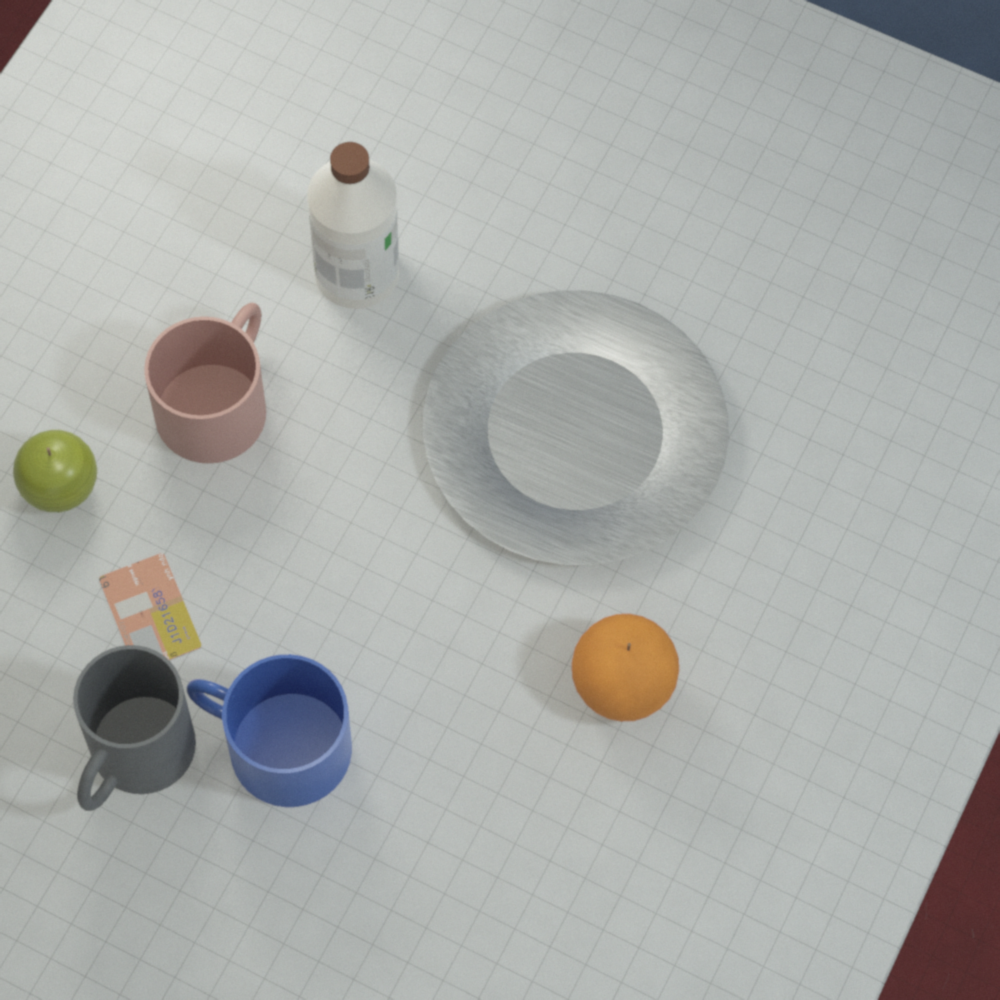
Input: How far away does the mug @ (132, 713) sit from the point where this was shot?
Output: about 6.6 ft
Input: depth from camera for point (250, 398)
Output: about 6.7 ft
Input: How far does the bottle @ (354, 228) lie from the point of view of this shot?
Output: about 6.7 ft
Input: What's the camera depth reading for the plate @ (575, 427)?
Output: about 6.9 ft
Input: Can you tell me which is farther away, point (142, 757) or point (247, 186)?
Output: point (247, 186)
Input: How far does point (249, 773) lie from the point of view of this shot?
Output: about 6.3 ft
